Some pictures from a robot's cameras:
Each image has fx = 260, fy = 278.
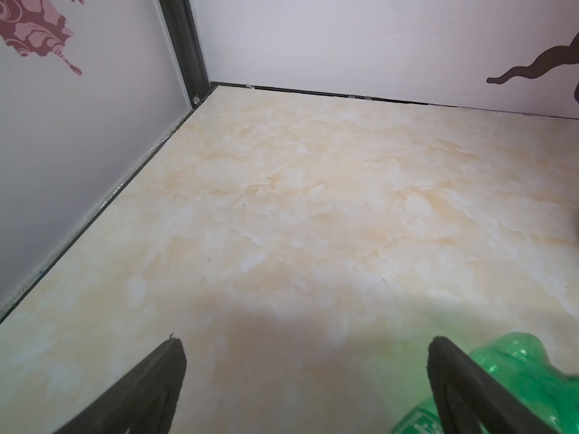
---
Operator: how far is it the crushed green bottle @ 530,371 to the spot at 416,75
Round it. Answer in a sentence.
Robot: Between the crushed green bottle @ 530,371 and the spot at 416,75, the distance is 38 centimeters.
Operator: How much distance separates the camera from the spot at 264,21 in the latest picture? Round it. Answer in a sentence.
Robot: The range from the camera to the spot at 264,21 in the latest picture is 37 centimeters.
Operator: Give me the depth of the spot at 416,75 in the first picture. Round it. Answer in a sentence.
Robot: Measured from the camera, the spot at 416,75 in the first picture is 38 centimeters away.
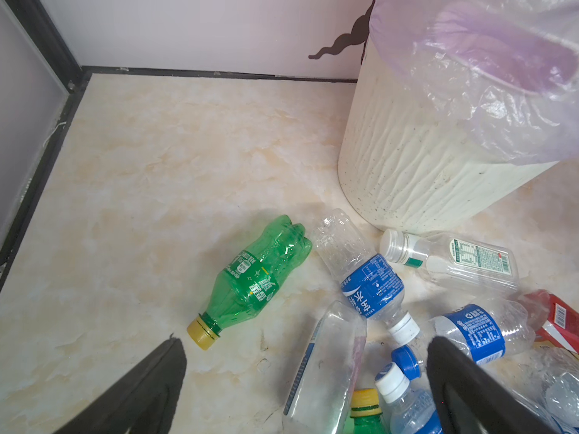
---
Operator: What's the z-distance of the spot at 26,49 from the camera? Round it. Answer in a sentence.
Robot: The camera sees the spot at 26,49 at a depth of 43 centimeters.
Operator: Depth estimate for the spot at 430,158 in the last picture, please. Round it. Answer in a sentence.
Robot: From the look of it, the spot at 430,158 in the last picture is 24 centimeters from the camera.
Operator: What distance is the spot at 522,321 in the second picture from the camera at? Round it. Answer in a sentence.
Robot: The picture puts the spot at 522,321 in the second picture at a depth of 28 centimeters.
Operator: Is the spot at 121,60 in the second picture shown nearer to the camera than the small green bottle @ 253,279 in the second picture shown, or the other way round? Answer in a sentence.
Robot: Between the spot at 121,60 in the second picture shown and the small green bottle @ 253,279 in the second picture shown, the nearer to the camera turns out to be the small green bottle @ 253,279 in the second picture shown.
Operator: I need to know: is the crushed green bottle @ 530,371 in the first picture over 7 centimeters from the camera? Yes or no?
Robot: yes
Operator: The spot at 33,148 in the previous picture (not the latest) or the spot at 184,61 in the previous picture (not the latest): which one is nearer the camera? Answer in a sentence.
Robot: Between the spot at 33,148 in the previous picture (not the latest) and the spot at 184,61 in the previous picture (not the latest), the one more in the foreground is the spot at 33,148 in the previous picture (not the latest).
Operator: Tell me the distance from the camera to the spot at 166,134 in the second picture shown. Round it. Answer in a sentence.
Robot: The camera depth at the spot at 166,134 in the second picture shown is 43 centimeters.
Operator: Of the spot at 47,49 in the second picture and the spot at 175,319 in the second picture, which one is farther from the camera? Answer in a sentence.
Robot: Between the spot at 47,49 in the second picture and the spot at 175,319 in the second picture, the one that lies farther from the camera is the spot at 47,49 in the second picture.
